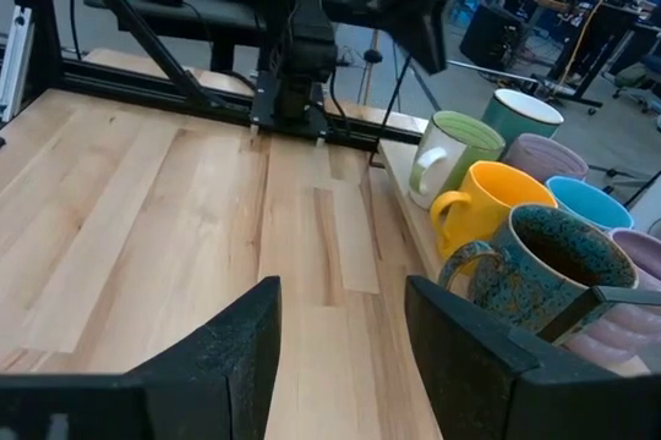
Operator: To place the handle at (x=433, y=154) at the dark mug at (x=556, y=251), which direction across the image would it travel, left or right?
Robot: right
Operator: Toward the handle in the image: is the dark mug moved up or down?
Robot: up
